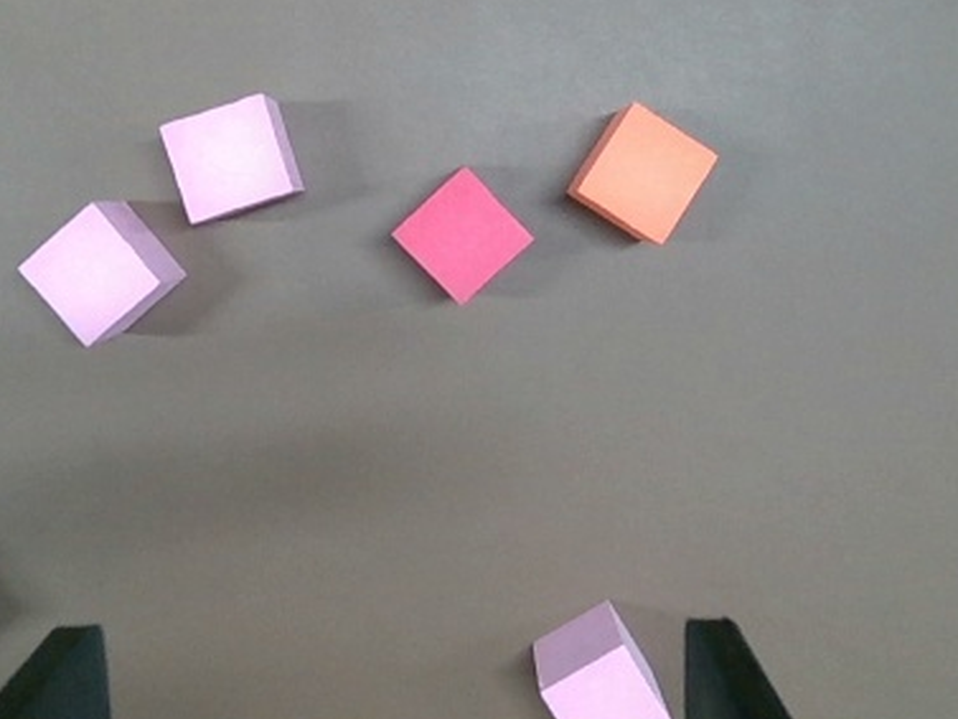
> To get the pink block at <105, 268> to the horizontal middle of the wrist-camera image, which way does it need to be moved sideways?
right
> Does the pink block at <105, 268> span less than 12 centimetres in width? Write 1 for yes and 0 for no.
1
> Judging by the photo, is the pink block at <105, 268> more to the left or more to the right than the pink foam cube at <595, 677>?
left
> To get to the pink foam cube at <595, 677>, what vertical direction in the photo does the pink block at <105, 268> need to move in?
down
